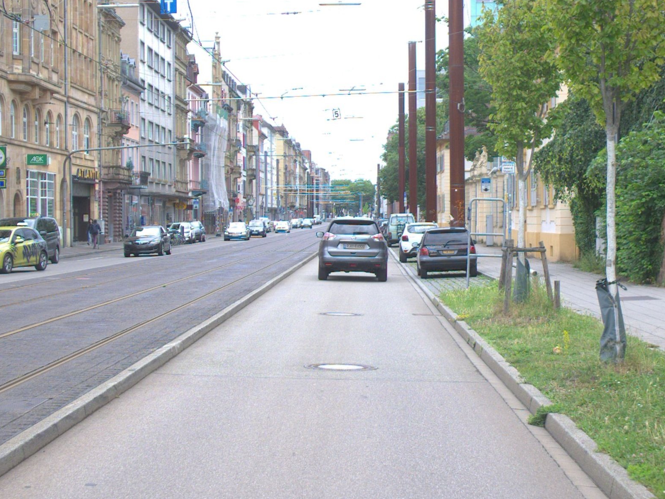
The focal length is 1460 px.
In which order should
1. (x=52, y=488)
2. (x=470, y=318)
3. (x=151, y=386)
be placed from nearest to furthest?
1. (x=52, y=488)
2. (x=151, y=386)
3. (x=470, y=318)

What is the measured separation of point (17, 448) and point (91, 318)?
12.7 meters

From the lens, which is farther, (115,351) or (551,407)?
(115,351)

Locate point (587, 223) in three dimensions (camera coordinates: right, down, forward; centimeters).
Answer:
(818, -85, 4692)

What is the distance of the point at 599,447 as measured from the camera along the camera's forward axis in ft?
32.2

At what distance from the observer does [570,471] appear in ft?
31.1

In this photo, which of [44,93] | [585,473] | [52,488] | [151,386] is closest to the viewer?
[52,488]

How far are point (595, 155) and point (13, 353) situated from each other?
2327 centimetres

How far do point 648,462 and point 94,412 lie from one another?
430cm

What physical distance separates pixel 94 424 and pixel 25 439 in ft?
4.65

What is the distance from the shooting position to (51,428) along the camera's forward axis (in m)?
10.00

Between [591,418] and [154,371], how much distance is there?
4.75 m

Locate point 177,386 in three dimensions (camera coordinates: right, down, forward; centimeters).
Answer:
(-146, 128, 1371)

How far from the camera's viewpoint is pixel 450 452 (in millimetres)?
10133

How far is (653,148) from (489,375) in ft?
58.8

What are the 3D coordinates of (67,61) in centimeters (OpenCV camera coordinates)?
(-1404, -989, 7713)

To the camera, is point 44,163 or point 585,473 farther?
point 44,163

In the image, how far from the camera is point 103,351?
16170mm

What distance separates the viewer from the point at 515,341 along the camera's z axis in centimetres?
1858

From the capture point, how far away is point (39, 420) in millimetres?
10403

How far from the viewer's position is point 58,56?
74.9m

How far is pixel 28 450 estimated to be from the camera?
902cm

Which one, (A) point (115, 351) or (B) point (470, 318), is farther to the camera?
(B) point (470, 318)
